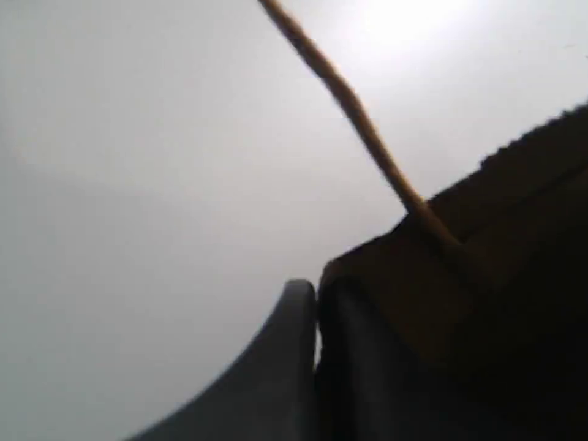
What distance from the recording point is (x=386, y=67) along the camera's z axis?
0.367 m

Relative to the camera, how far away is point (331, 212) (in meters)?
0.328

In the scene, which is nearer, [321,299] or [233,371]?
[233,371]

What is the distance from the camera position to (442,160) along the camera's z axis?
1.216ft

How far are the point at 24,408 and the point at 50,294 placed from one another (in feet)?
0.159

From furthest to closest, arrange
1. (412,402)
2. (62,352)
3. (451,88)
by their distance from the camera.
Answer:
(451,88) > (62,352) > (412,402)

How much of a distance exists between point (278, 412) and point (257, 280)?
0.234 meters

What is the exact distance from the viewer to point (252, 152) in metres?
0.315

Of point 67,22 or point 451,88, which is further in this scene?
point 451,88

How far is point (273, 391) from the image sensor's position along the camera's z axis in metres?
0.074

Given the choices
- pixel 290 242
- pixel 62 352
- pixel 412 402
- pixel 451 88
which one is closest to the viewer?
pixel 412 402

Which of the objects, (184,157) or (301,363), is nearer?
(301,363)

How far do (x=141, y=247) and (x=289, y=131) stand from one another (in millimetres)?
109

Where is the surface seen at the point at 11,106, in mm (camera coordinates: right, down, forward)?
(-135, -55, 269)

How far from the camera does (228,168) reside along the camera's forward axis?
307 millimetres

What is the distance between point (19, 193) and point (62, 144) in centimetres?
3.1

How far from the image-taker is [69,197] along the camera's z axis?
271 mm

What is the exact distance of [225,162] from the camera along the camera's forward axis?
0.307 metres

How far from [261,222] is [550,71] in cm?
28.5

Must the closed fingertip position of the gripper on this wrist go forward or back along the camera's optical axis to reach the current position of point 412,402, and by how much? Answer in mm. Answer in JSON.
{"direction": "back", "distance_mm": 52}

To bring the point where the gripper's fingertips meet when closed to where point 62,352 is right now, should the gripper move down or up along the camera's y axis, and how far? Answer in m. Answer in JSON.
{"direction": "down", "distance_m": 0.037}

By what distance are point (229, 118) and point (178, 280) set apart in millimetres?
96

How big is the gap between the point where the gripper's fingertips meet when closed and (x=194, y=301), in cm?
17.3

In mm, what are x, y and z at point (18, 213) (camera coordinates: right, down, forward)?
(-127, -4, 262)

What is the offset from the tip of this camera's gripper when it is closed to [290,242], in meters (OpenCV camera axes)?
(-0.009, -0.010, 0.190)

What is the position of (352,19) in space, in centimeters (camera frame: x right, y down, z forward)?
(3.9, -13.5, 36.3)

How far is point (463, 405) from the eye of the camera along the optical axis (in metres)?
0.071
